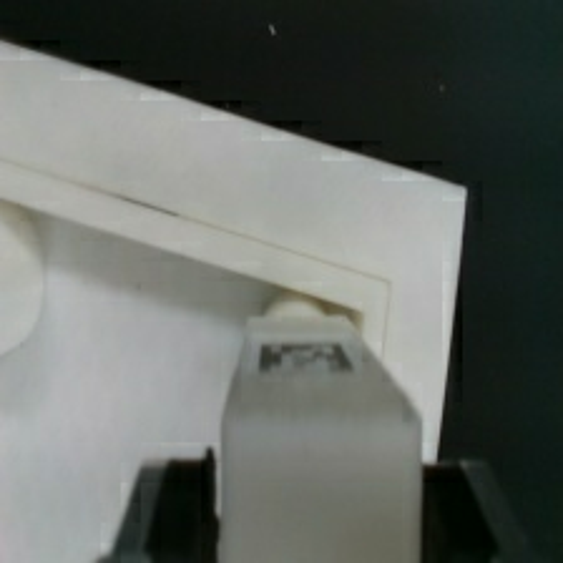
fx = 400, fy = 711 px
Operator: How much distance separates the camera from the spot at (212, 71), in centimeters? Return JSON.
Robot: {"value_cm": 14.8}
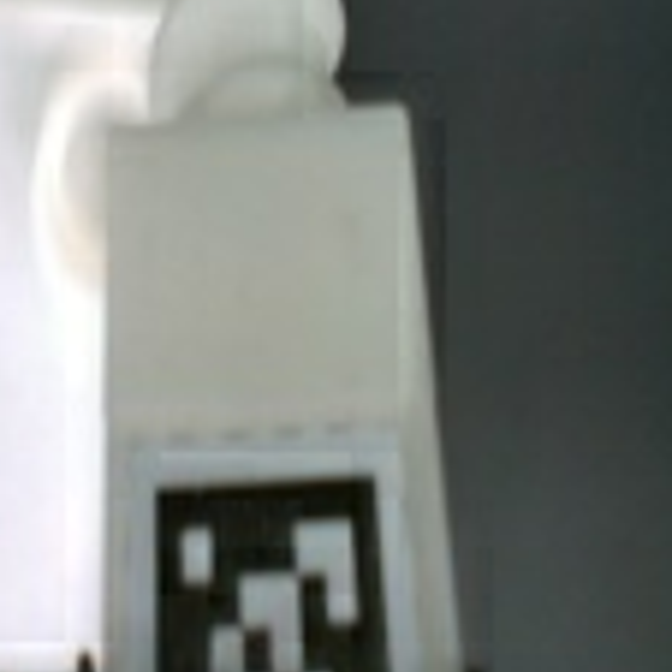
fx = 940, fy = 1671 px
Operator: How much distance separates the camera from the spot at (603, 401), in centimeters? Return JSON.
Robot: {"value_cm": 25.4}
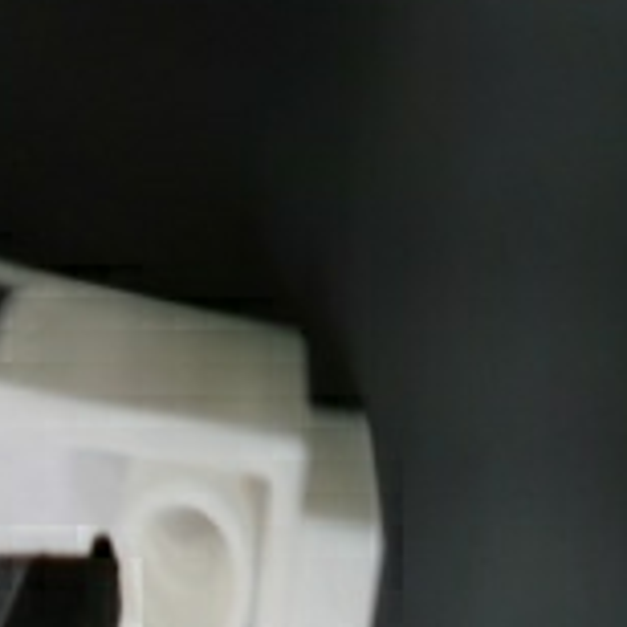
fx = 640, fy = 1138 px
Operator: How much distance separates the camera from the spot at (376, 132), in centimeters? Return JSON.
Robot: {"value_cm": 15.5}
